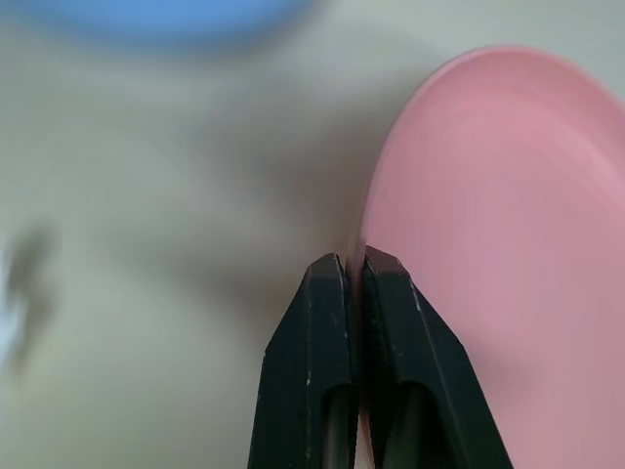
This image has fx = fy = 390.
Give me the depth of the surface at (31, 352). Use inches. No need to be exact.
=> 5
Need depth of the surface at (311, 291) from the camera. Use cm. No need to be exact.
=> 7
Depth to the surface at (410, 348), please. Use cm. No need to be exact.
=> 6
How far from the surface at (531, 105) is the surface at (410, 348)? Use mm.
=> 141
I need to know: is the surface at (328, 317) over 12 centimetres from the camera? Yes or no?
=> no
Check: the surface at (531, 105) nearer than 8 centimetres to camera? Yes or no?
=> no
